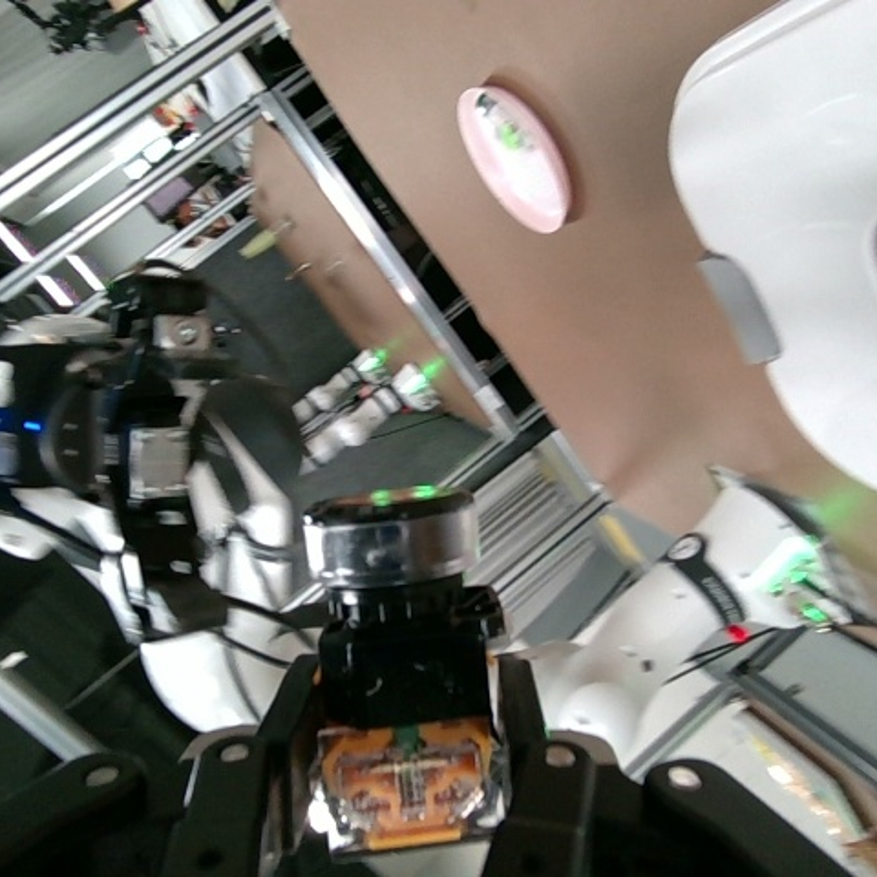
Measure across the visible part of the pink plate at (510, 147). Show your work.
True span ≈ 18.0 cm
Edge pixels: (471, 90), (561, 225)
Span in pixels = √((561 - 471)² + (225 - 90)²) = 162 px
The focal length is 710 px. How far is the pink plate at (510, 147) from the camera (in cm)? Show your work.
Depth = focal length × true span / span in pixels = 710 × 18.0 / 162 = 78.9 cm
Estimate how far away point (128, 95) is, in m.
1.202
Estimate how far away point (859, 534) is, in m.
0.757
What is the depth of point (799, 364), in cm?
35.2
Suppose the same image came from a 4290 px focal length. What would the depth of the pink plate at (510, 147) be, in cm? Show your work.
Depth = focal length × true span / span in pixels = 4290 × 18.0 / 162 = 476.7 cm
